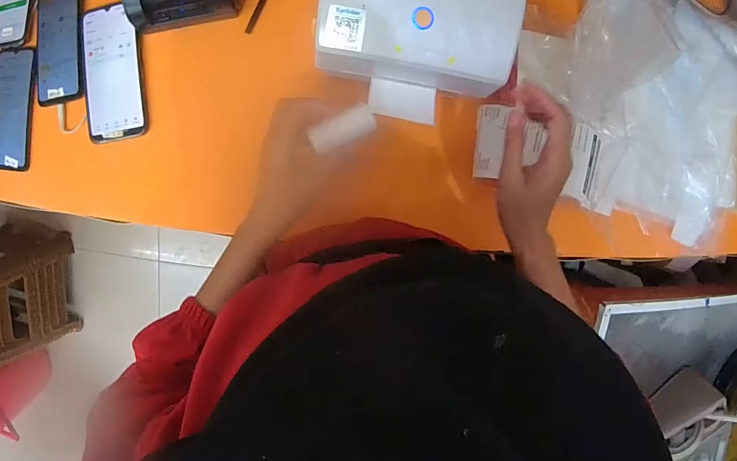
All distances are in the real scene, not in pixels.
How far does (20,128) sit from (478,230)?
588 mm

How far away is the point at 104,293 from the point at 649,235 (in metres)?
1.440

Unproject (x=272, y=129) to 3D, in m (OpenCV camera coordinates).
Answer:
(-0.087, -0.091, 0.395)

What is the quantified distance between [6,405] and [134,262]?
0.680 m

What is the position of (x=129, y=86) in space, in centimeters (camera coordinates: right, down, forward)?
(-27.6, -16.1, 44.7)

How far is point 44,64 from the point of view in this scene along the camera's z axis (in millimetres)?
426

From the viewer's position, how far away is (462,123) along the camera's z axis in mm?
502

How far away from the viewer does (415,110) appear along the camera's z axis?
0.399 metres

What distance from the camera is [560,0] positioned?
1.543 ft

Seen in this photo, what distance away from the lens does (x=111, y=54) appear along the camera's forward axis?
0.438 m

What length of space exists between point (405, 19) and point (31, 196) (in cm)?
50.4

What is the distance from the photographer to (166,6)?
1.336ft

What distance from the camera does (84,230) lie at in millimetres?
1216

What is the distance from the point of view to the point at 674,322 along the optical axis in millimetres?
536

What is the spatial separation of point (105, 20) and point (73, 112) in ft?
0.395

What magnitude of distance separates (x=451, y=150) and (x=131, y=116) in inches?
14.70

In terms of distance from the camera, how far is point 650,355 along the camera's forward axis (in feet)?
1.753

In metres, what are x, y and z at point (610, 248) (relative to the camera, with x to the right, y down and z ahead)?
(0.316, 0.033, 0.526)
